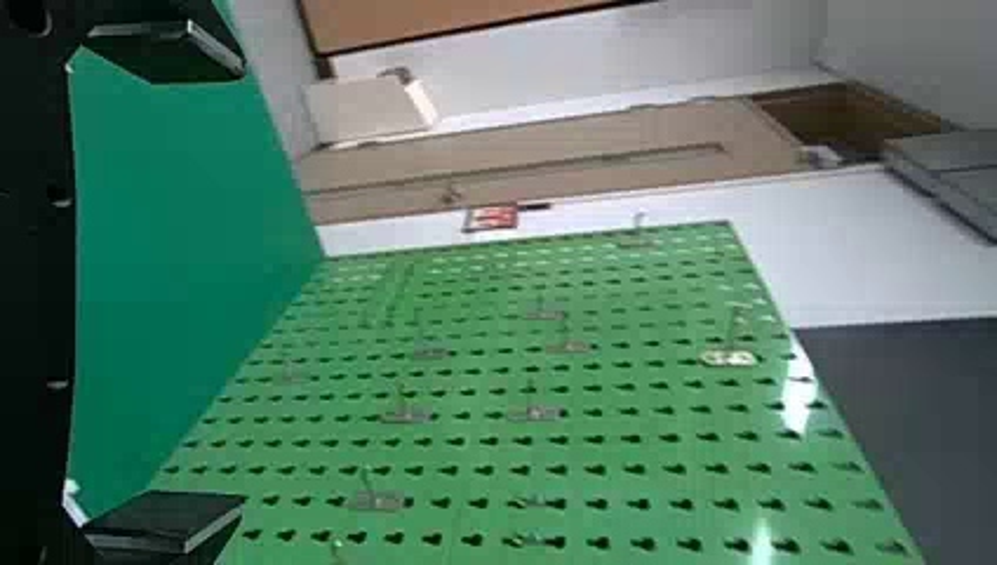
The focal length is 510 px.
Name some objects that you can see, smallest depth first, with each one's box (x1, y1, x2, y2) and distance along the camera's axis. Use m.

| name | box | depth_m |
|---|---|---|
| metal pegboard hook | [348, 466, 404, 513] | 0.675 |
| metal pegboard hook | [508, 379, 564, 421] | 0.756 |
| green panel | [153, 224, 922, 565] | 0.772 |
| metal pegboard hook | [701, 304, 760, 367] | 0.787 |
| metal pegboard hook | [381, 381, 433, 424] | 0.800 |
| metal pegboard hook | [548, 313, 593, 353] | 0.877 |
| green panel | [71, 52, 320, 513] | 0.897 |
| metal pegboard hook | [414, 308, 451, 360] | 0.933 |
| metal pegboard hook | [524, 290, 567, 320] | 0.973 |
| metal pegboard hook | [616, 212, 656, 250] | 1.152 |
| gray box | [884, 129, 997, 242] | 1.236 |
| beige box | [299, 99, 809, 224] | 1.855 |
| beige box | [306, 75, 437, 144] | 2.611 |

